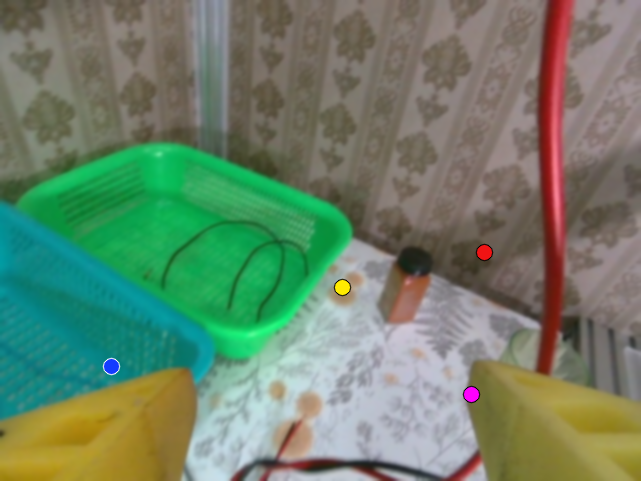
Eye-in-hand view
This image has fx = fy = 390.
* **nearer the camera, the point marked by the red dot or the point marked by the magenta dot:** The point marked by the magenta dot
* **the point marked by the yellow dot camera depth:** 57.7 cm
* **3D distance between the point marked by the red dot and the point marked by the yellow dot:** 24.8 cm
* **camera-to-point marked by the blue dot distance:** 41.6 cm
